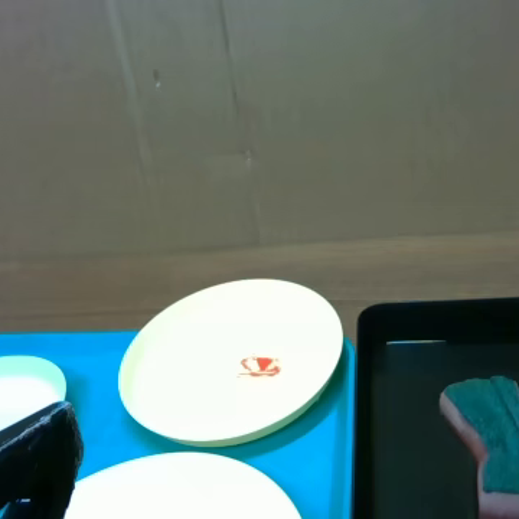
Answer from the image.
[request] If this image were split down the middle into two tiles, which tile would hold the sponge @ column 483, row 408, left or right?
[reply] right
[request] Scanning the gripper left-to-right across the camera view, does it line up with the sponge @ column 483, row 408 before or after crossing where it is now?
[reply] after
